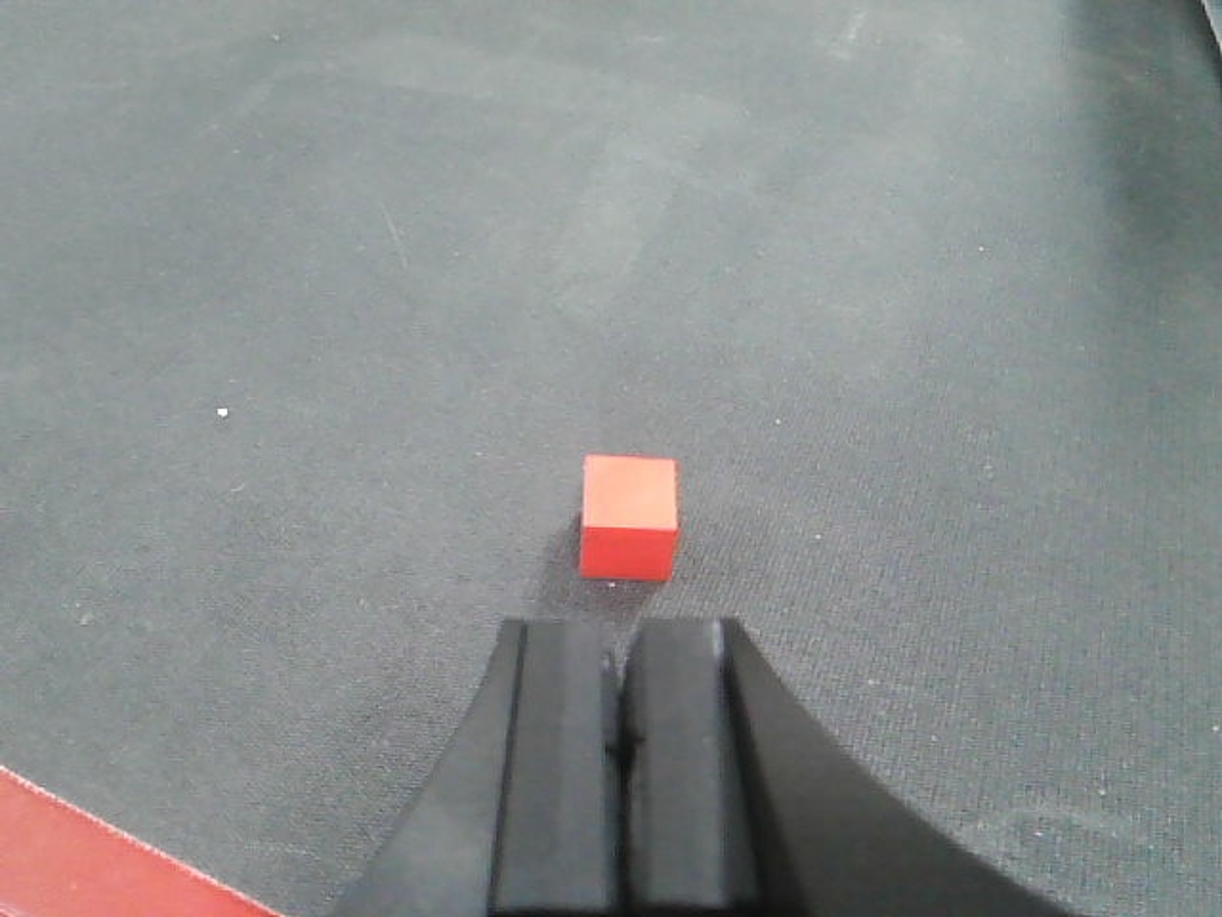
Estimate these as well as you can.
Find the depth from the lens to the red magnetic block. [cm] 34.5
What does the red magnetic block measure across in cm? 3.6
